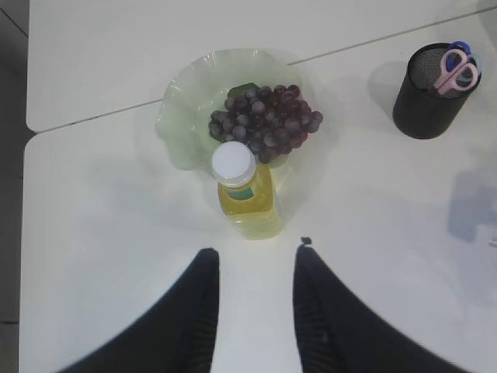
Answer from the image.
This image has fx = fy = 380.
From the end effector fingertips to the grape at (258, 106) it is 41.4cm.
To be level with the bottle at (245, 188), the gripper must still advance 24.6cm.
Measured sideways from the fingers, the position of the bottle at (245, 188) is 0.7cm left.
